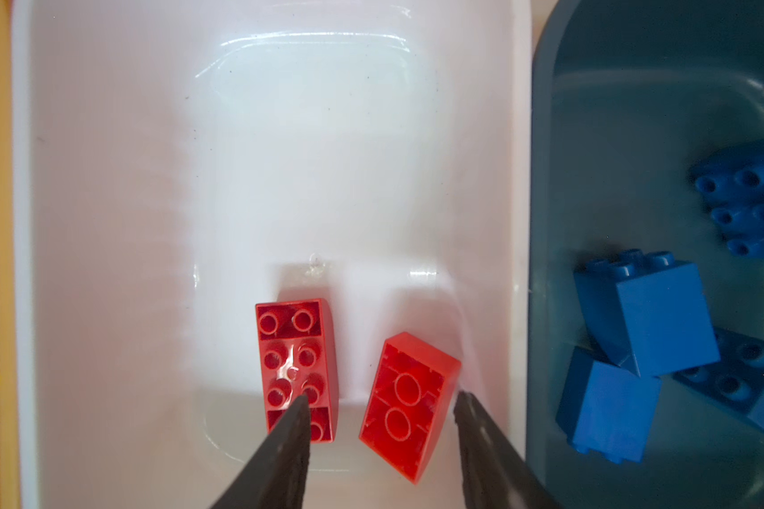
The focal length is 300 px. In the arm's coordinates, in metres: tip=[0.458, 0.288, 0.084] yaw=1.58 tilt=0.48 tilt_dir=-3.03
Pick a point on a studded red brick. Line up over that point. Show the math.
Studded red brick: at (295, 355)
Spot straight below the gripper: (383, 360)
Error right in the picture: about -0.041 m
Error up in the picture: about 0.000 m
Picture right, in the arm's axes = (cos(yaw), sin(yaw)) = (cos(1.58), sin(1.58)) = (-0.009, 1.000)
Picture up, in the arm's axes = (-sin(yaw), cos(yaw)) = (-1.000, -0.009)
Move = error right * picture right + error up * picture up = -0.041 * (-0.009, 1.000) + 0.000 * (-1.000, -0.009) = (0.000, -0.041) m
Target = tip + move = (0.458, 0.288) + (0.000, -0.041) = (0.458, 0.247) m
Distance to move = sqrt(0.000^2 + (-0.041)^2) = 0.041 m
Already lined up (within 0.02 m)? 0.041 >= 0.02, so no
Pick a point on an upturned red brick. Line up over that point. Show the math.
Upturned red brick: at (406, 402)
Spot straight below the gripper: (383, 360)
Error right in the picture: about 0.011 m
Error up in the picture: about -0.017 m
Picture right, in the arm's axes = (cos(yaw), sin(yaw)) = (cos(1.58), sin(1.58)) = (-0.009, 1.000)
Picture up, in the arm's axes = (-sin(yaw), cos(yaw)) = (-1.000, -0.009)
Move = error right * picture right + error up * picture up = 0.011 * (-0.009, 1.000) + (-0.017) * (-1.000, -0.009) = (0.017, 0.011) m
Target = tip + move = (0.458, 0.288) + (0.017, 0.011) = (0.475, 0.299) m
Distance to move = sqrt(0.017^2 + 0.011^2) = 0.02025 m
Already lined up (within 0.02 m)? 0.02025 >= 0.02, so no
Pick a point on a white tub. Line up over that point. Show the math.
White tub: at (136, 217)
Spot straight below the gripper: (383, 360)
Error right in the picture: about -0.109 m
Error up in the picture: about 0.060 m
Picture right, in the arm's axes = (cos(yaw), sin(yaw)) = (cos(1.58), sin(1.58)) = (-0.009, 1.000)
Picture up, in the arm's axes = (-sin(yaw), cos(yaw)) = (-1.000, -0.009)
Move = error right * picture right + error up * picture up = -0.109 * (-0.009, 1.000) + 0.060 * (-1.000, -0.009) = (-0.059, -0.110) m
Target = tip + move = (0.458, 0.288) + (-0.059, -0.110) = (0.399, 0.178) m
Distance to move = sqrt((-0.059)^2 + (-0.110)^2) = 0.125 m
Already lined up (within 0.02 m)? 0.125 >= 0.02, so no
